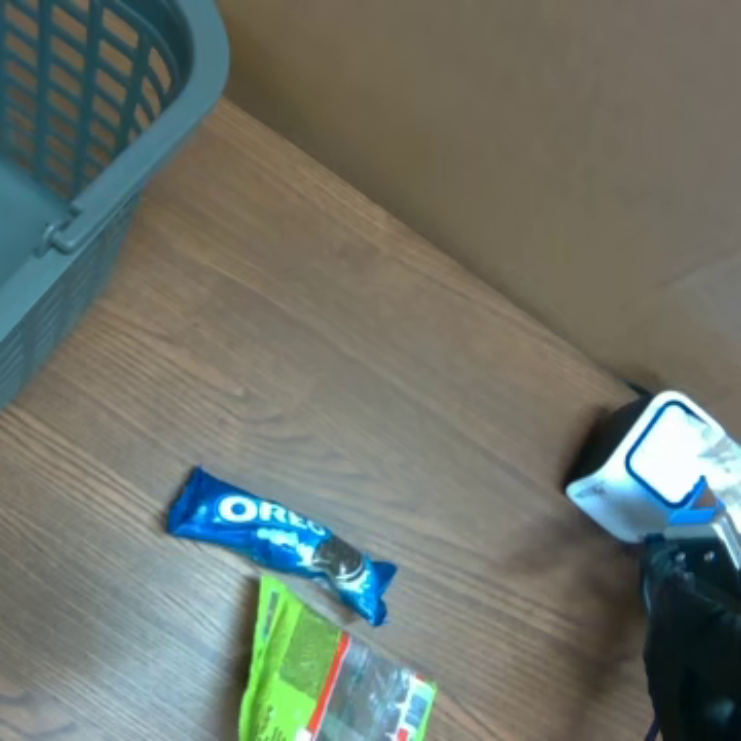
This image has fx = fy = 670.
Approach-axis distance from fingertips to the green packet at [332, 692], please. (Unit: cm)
27.0
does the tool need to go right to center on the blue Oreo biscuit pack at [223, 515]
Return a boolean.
false
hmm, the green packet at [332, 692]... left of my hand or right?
right
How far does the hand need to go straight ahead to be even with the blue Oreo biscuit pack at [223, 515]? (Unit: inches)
13.6
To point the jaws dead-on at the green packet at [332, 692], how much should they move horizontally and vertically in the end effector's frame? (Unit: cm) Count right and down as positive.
(3.3, 35.8)
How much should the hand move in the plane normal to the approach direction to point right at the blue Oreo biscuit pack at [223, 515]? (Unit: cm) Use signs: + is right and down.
(-5.0, 25.3)
